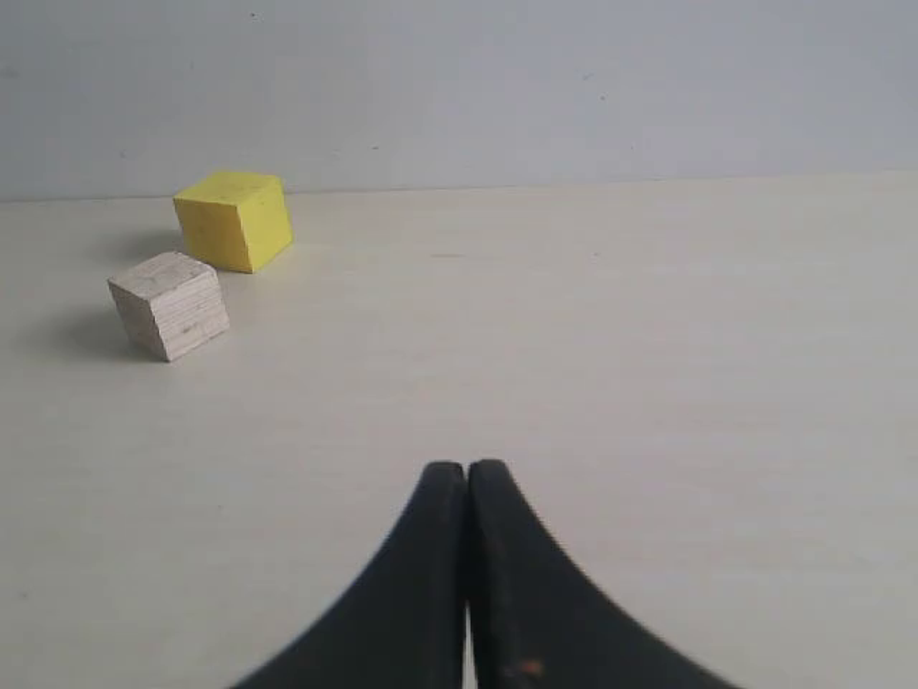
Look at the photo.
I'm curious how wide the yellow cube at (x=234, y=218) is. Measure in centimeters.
8.1
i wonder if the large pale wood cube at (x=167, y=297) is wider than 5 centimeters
yes
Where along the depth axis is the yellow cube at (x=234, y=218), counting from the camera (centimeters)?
54.4
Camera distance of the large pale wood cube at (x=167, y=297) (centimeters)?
45.5
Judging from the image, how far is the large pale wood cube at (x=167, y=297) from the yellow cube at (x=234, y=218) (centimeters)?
11.0
